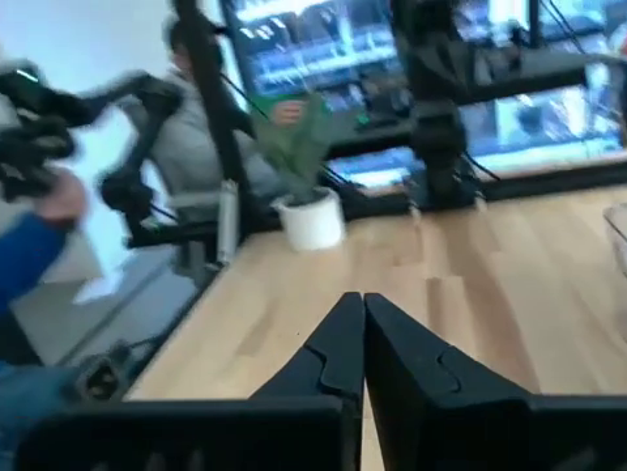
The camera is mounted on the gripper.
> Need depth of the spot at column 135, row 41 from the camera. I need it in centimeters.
256.1
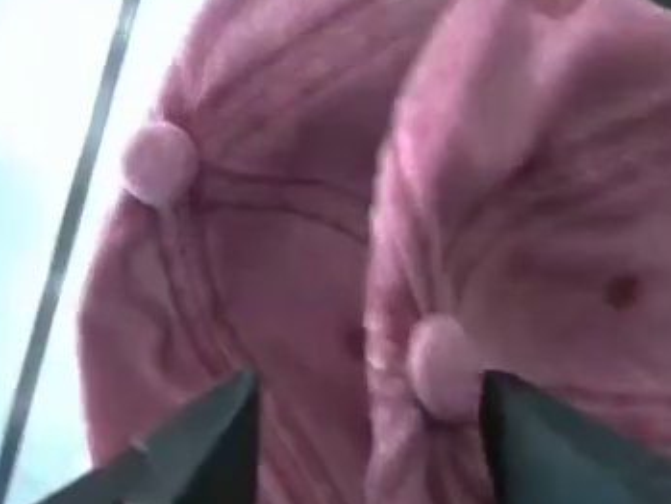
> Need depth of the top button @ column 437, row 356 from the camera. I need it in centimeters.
9.8
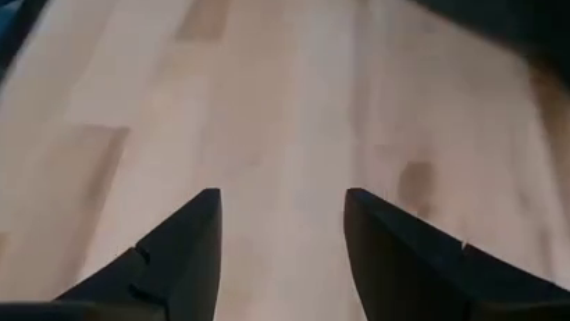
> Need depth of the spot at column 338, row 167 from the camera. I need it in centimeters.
23.8
